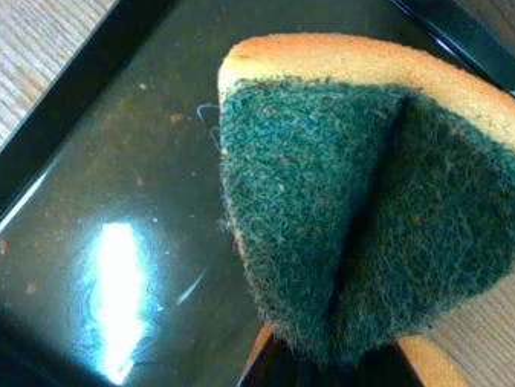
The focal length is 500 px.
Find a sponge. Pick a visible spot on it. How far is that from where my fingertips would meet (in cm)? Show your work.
Where the fingertips would meet: pixel (327, 326), depth: about 9.5 cm
Sponge: pixel (401, 179), depth: about 7.4 cm
Forward = object depth - fingertip depth = 7.4 - 9.5 = -2.1 cm
Right of the fingertips: about 1.1 cm
Down from the fingertips: about -2.9 cm
Distance = sqrt(forward^2 + right^2 + down^2) = sqrt((-2.1)^2 + 1.1^2 + (-2.9)^2) = 3.7 cm
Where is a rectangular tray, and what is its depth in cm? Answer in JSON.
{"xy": [69, 315], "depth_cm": 25.3}
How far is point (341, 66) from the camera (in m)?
0.07
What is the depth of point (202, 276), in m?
0.26
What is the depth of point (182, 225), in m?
0.25
